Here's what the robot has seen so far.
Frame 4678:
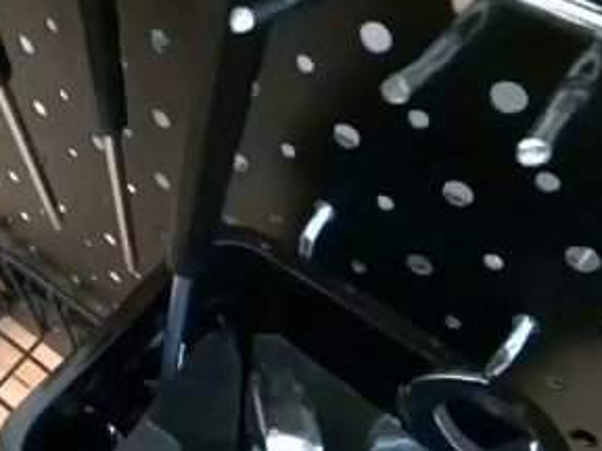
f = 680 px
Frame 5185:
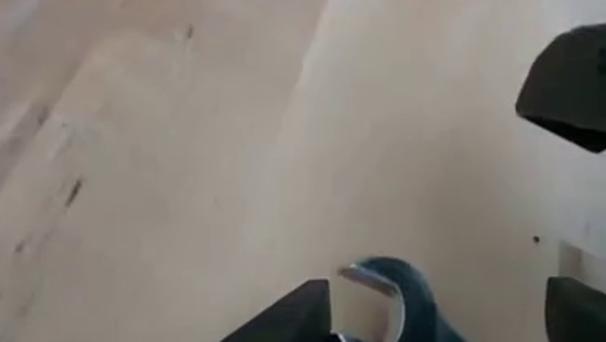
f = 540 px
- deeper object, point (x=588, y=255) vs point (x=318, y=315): Point (x=588, y=255)
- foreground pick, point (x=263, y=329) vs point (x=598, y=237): Point (x=263, y=329)
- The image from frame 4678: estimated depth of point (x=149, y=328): 6.4in
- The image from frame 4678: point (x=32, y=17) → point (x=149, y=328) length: 3.9in
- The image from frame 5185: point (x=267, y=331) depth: 3.1in
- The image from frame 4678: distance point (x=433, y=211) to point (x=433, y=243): 0.4in
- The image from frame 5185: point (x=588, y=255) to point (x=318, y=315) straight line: 3.7in
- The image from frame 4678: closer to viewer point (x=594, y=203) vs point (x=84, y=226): Point (x=594, y=203)
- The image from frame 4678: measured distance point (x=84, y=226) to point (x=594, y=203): 7.6in
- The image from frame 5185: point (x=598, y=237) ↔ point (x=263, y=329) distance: 4.5in
